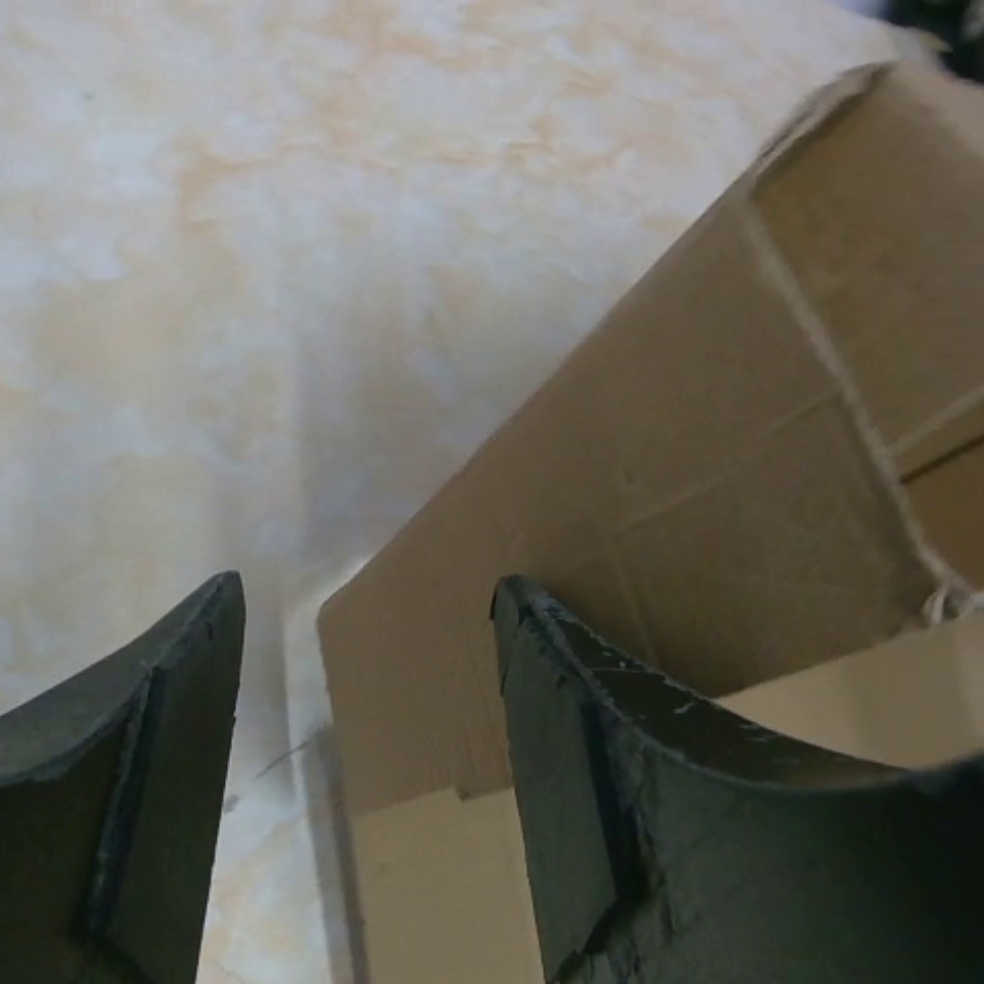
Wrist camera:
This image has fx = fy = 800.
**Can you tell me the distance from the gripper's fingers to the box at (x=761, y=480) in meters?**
Around 0.069 metres, I'd say.

